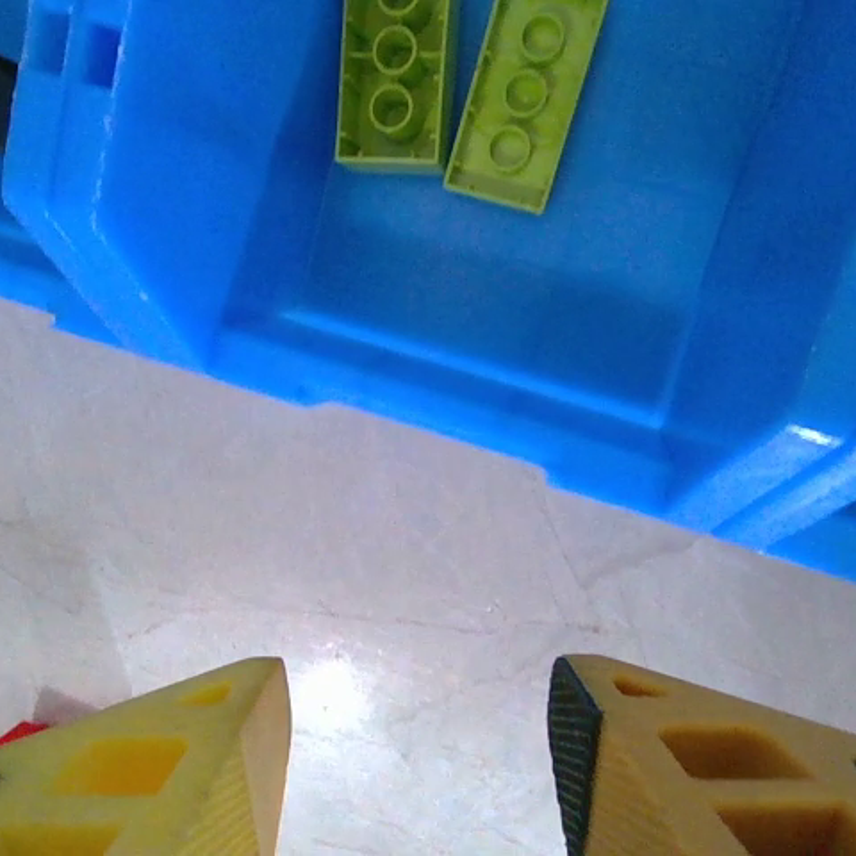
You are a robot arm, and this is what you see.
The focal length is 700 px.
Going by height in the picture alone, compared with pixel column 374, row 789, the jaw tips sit higher.
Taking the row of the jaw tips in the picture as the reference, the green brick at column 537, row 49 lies above it.
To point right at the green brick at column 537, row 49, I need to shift 3.6 centimeters to the right and 8.3 centimeters up.
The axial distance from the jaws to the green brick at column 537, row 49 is 16.6 centimeters.
